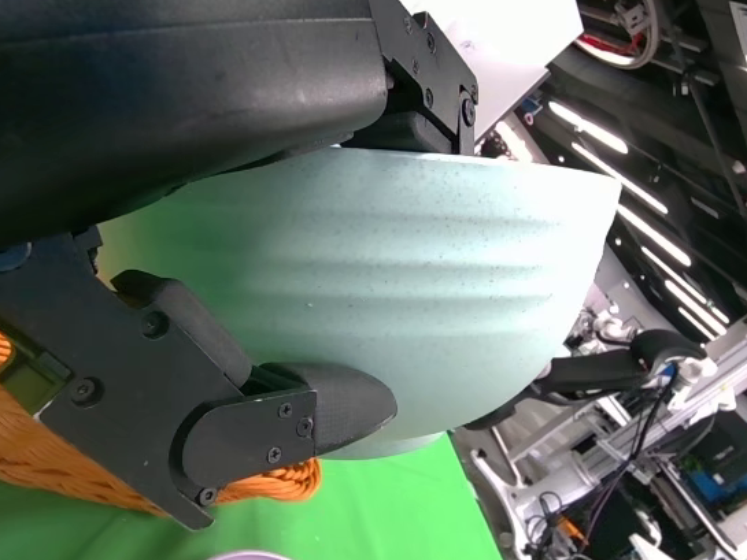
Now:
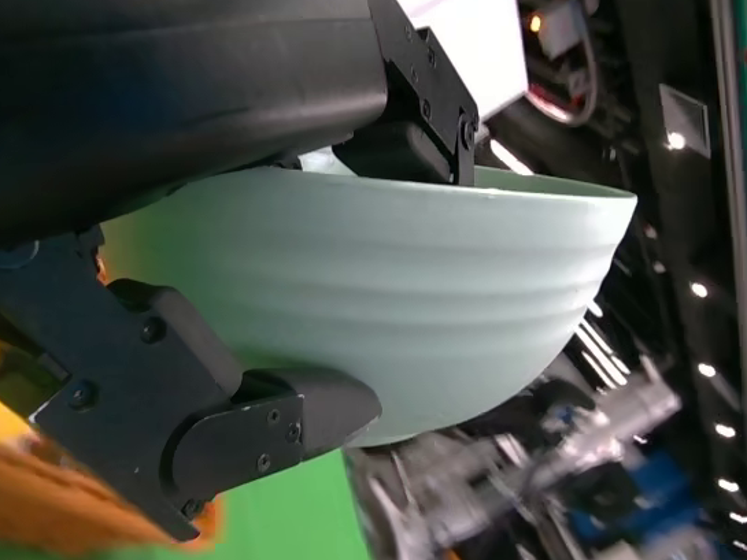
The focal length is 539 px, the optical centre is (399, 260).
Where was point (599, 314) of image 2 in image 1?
[688, 263]
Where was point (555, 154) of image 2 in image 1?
[620, 101]
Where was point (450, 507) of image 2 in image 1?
[558, 476]
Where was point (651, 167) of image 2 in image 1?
[731, 96]
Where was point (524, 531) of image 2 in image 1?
[642, 496]
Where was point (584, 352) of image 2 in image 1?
[678, 306]
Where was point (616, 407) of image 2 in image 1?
[726, 355]
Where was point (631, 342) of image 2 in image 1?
[730, 289]
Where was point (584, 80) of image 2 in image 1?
[642, 15]
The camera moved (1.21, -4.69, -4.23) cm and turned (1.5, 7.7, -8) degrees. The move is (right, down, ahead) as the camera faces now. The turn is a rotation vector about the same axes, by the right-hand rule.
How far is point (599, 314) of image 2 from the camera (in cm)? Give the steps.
Same point in image 1: (688, 263)
Lens distortion: small
Without the rotation = (688, 263) rotated by (-1.5, -7.7, 8) degrees = (597, 310)
Shift in y = 310 − 314 = -4 px, too small to triangulate
Depth by eye ≈ 682.1 cm
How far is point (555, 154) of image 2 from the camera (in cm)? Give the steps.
Same point in image 1: (620, 101)
Lens distortion: small
Without the rotation = (620, 101) rotated by (-1.5, -7.7, 8) degrees = (556, 149)
Shift in y = 149 − 154 = -5 px, too small to triangulate
Depth by eye ≈ 579.0 cm
